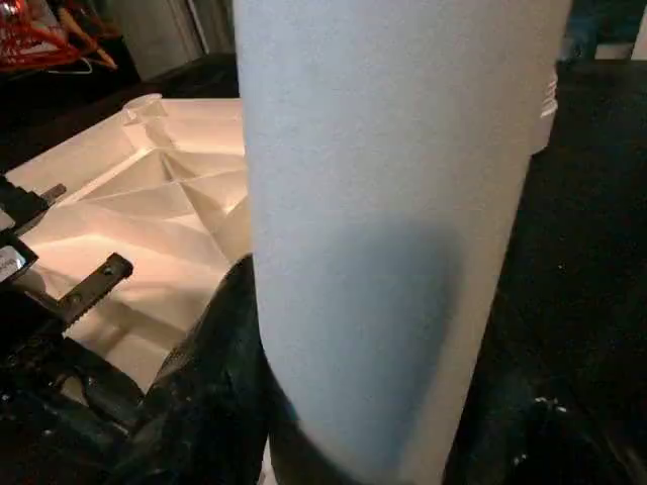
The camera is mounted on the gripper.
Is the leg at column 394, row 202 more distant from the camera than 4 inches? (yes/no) No.
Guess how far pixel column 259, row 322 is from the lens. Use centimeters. 7.0 centimeters.
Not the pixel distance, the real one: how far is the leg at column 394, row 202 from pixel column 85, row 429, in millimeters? 201 millimeters.
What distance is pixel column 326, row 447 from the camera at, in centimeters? 7.0 centimeters.
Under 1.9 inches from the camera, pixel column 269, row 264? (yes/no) No.
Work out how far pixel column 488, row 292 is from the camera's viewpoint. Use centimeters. 6.1 centimeters.
